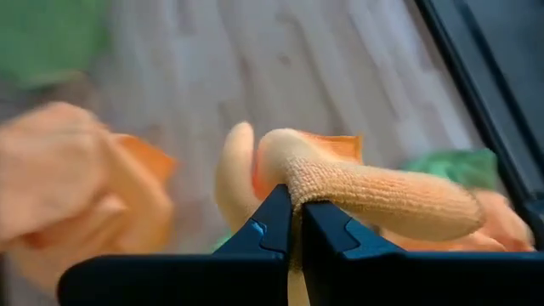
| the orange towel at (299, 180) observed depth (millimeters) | 97 |
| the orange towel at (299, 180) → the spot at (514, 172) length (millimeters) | 508 |
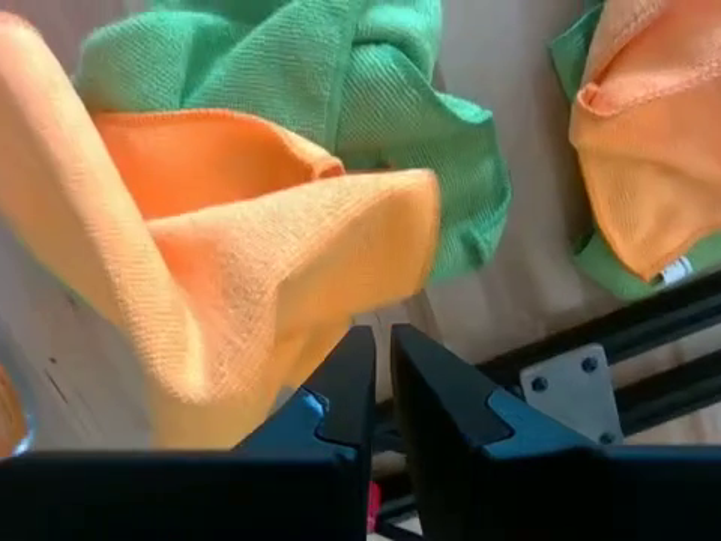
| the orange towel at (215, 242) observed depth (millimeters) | 170 |
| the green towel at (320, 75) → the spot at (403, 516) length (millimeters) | 255 |
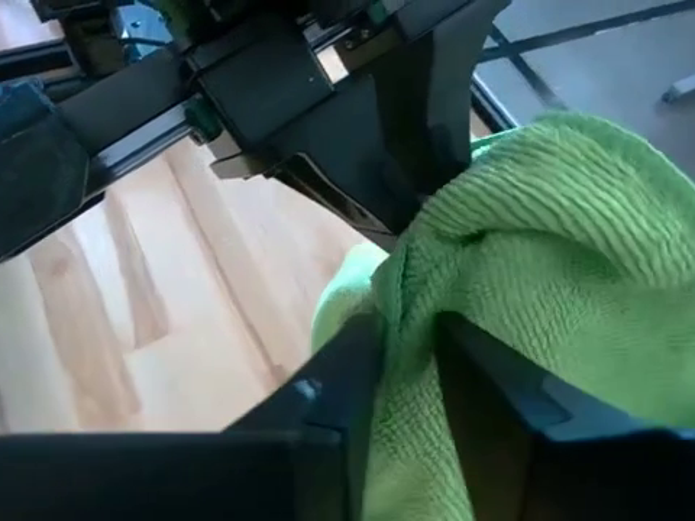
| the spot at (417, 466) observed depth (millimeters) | 110 |
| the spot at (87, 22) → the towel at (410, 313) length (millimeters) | 490 |
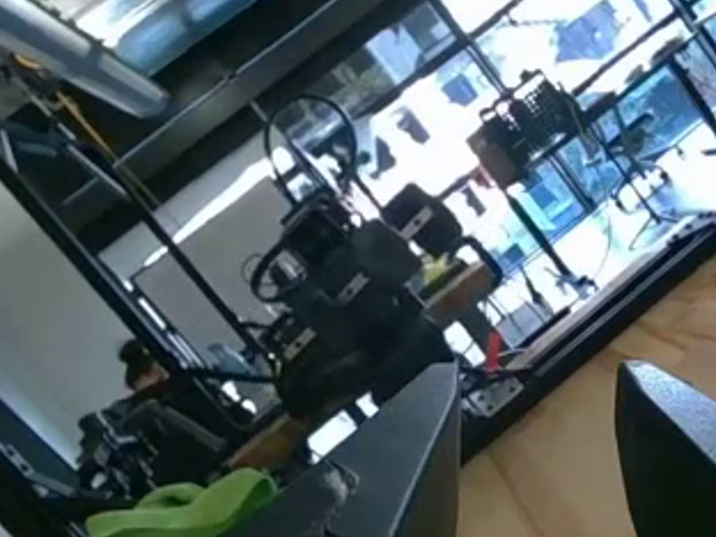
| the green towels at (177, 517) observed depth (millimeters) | 588 |
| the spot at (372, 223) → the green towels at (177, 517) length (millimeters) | 267 |
